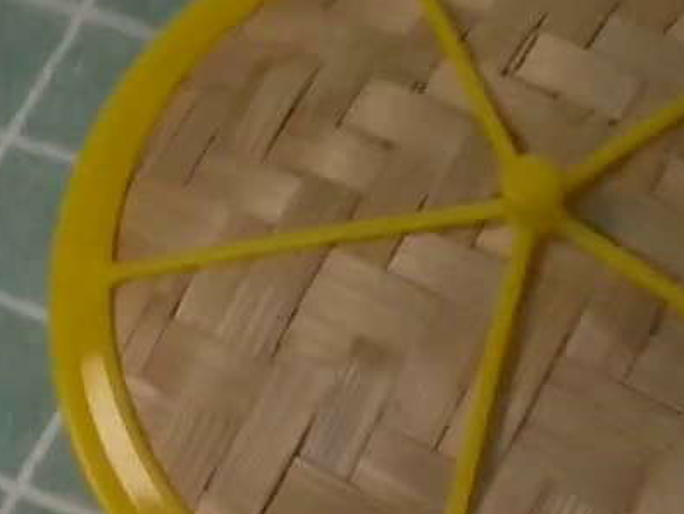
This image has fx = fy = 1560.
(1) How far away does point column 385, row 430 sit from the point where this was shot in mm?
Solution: Looks like 332 mm.
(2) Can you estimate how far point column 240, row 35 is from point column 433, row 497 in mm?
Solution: Straight line: 124 mm.
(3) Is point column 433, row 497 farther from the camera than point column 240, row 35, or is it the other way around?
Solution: I'd go with point column 240, row 35.
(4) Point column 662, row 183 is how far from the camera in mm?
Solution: Close to 343 mm.
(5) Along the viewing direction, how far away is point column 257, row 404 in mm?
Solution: It's about 341 mm away.
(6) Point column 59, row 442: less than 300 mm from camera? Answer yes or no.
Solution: No
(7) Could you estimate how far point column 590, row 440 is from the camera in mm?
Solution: Its depth is about 320 mm.
